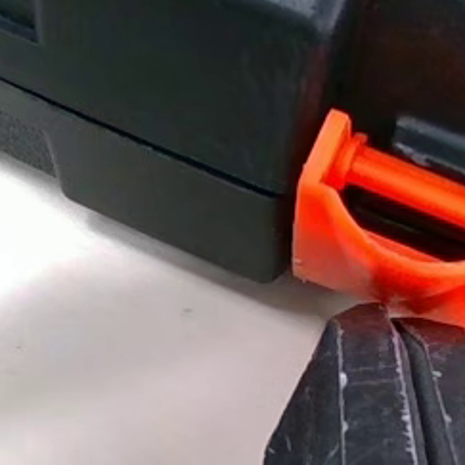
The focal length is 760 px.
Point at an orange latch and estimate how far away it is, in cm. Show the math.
Pixel: (389, 230)
Endpoints: (385, 300), (434, 173)
Size in the image = sqrt((434 - 385)^2 + (300 - 173)^2) = 136 px
Actual size: about 1.6 cm
Depth = focal length * actual size / size in the image = 760 * 1.6 / 136 = 8.9 cm
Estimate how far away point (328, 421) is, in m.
0.069
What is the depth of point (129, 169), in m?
0.107
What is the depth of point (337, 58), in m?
0.084
